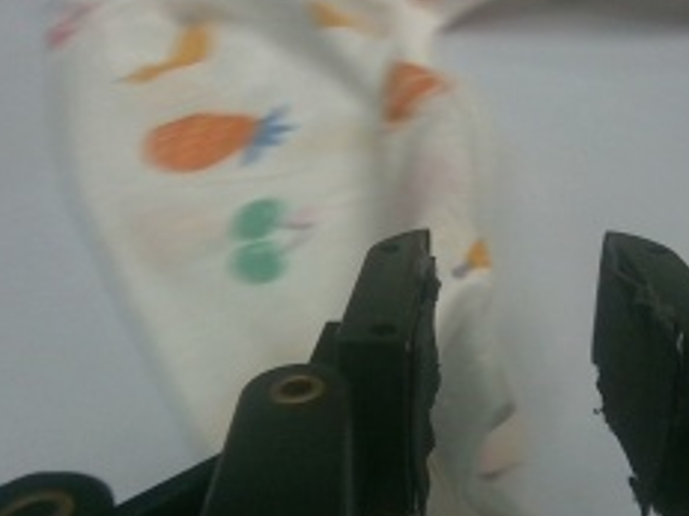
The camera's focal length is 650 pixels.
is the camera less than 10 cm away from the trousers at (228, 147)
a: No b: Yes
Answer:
a
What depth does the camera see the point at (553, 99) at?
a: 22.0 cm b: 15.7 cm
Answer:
a
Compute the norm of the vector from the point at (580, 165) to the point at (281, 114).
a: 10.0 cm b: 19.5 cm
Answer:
a
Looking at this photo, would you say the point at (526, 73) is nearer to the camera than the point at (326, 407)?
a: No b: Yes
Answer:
a
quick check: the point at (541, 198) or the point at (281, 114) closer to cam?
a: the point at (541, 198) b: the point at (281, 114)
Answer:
a
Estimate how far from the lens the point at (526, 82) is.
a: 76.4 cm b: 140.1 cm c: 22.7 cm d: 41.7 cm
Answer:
c
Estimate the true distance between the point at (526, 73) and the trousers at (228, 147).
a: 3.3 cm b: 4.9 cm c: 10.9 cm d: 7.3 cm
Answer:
c
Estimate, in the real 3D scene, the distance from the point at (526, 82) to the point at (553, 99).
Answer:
1.3 cm
